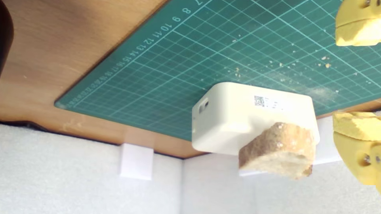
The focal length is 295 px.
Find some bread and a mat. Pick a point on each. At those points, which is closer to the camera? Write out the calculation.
Bread: at (278, 151), depth ≈ 30.6 cm
Mat: at (209, 31), depth ≈ 26.9 cm
Depths: 26.9 < 30.6
Closer to the camera: mat
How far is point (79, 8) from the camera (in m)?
0.255
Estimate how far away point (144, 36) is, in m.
0.281
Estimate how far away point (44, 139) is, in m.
0.535
